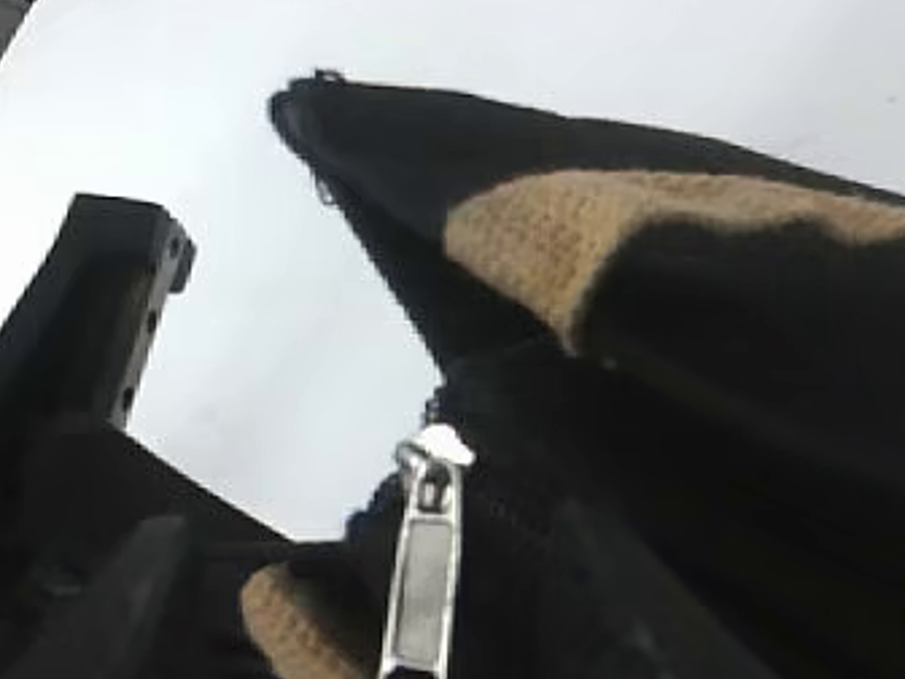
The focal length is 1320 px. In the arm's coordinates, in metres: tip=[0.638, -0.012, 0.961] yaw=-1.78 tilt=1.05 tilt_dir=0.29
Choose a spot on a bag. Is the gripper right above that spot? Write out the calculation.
Bag: at (841, 545)
Where the gripper would land: (507, 656)
Error right in the picture: about 0.032 m
Error up in the picture: about 0.009 m
Picture right, in the arm's axes = (cos(yaw), sin(yaw)) = (cos(-1.78), sin(-1.78)) = (-0.208, -0.978)
Picture up, in the arm's axes = (-sin(yaw), cos(yaw)) = (0.978, -0.208)
Move = error right * picture right + error up * picture up = 0.032 * (-0.208, -0.978) + 0.009 * (0.978, -0.208) = (0.002, -0.033) m
Goal = tip + move = (0.638, -0.012) + (0.002, -0.033) = (0.640, -0.045) m
Length of the move = sqrt(0.002^2 + (-0.033)^2) = 0.033 m
Lined up (within 0.02 m)? 0.033 >= 0.02, so no
